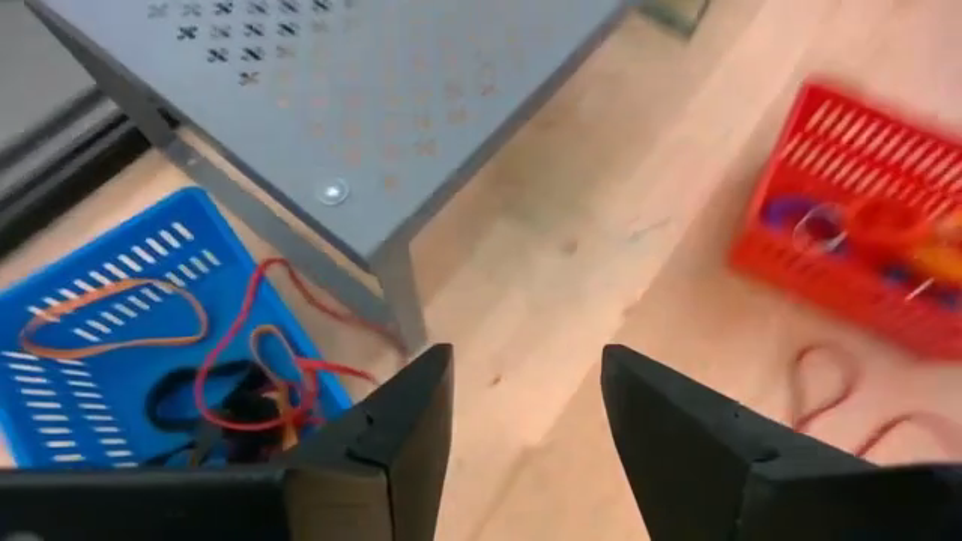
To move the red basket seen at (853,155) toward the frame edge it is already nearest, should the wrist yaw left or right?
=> Left
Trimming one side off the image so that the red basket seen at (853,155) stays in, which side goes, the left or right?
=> Left
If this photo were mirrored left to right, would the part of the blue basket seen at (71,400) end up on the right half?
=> Yes
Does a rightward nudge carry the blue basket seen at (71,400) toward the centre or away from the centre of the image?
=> Toward the centre
